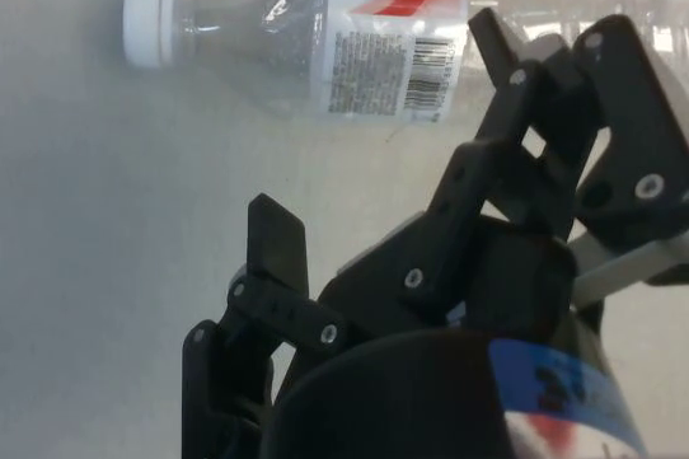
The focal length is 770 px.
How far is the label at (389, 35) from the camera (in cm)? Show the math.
Real size ≈ 4.8 cm
Opposite edges: (325, 30), (464, 42)
Apparent size = √((464 − 325)² + (42 − 30)²) = 140 px
Distance from the camera = focal length × real size ÷ apparent size = 770 × 4.8 ÷ 140 = 26.4 cm
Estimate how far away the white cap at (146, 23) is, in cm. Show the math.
Real size ≈ 1.8 cm
Opposite edges: (124, 23), (172, 25)
Apparent size = √((172 − 124)² + (25 − 23)²) = 48 px
Distance from the camera = focal length × real size ÷ apparent size = 770 × 1.8 ÷ 48 = 28.9 cm
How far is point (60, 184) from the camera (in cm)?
37.5
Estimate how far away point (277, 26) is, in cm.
27.6
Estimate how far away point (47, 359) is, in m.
0.45
